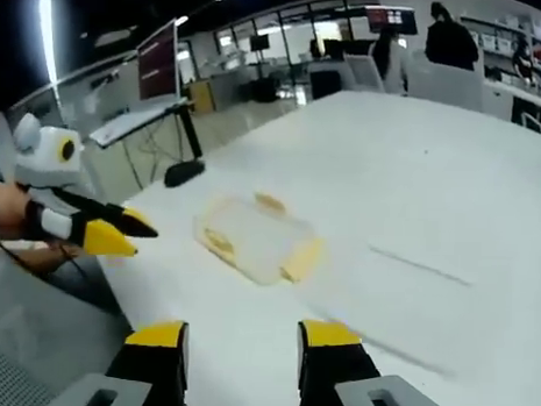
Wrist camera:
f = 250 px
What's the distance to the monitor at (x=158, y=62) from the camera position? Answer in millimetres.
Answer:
roughly 595 mm
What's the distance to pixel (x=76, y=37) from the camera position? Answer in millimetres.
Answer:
roughly 2849 mm
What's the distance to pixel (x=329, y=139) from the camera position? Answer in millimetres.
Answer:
roughly 585 mm
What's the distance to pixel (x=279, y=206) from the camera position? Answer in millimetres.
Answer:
roughly 346 mm
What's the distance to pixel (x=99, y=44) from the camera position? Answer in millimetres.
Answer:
roughly 3326 mm
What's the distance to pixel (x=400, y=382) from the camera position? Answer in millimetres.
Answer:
roughly 53 mm
